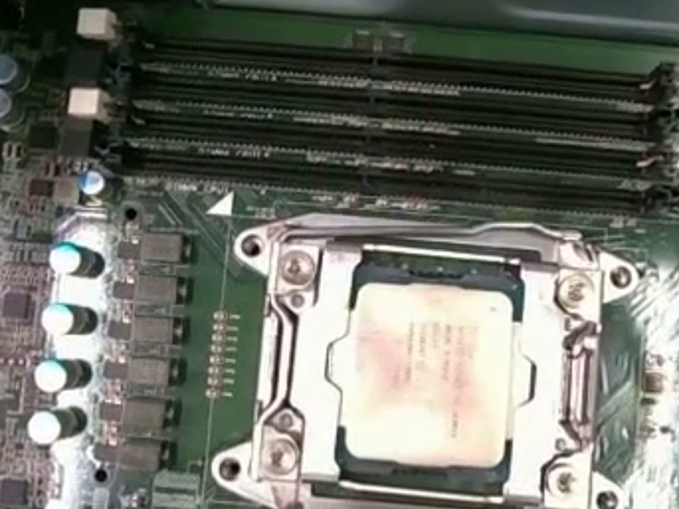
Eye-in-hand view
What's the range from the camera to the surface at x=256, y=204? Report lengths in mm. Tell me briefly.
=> About 203 millimetres.
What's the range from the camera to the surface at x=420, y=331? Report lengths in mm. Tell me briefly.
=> About 190 millimetres.
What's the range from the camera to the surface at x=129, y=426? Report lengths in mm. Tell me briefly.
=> About 191 millimetres.
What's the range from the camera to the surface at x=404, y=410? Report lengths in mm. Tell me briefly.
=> About 188 millimetres.
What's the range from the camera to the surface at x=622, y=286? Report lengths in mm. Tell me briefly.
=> About 198 millimetres.
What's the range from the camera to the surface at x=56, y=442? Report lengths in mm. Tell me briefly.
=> About 194 millimetres.
